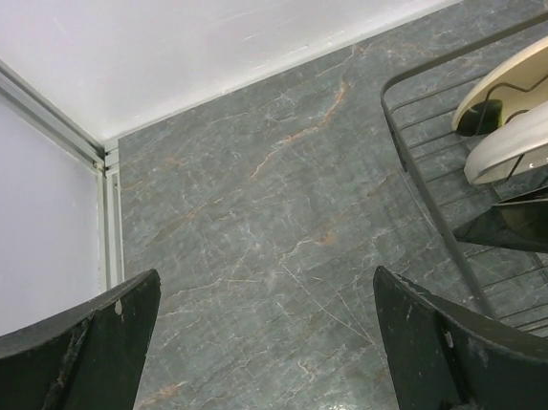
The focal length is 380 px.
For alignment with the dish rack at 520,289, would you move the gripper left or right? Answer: Right
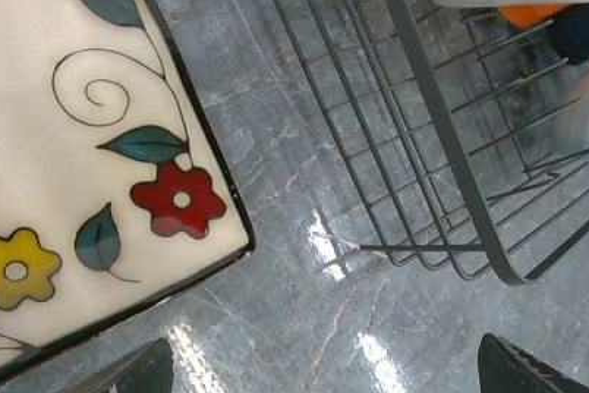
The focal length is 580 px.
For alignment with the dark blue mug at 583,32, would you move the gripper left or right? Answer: Right
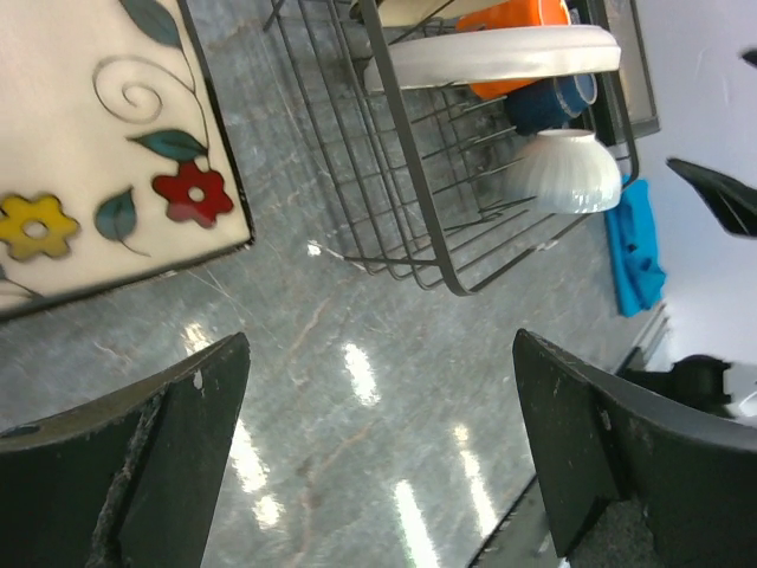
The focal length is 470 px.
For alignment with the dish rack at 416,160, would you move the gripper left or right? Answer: Right
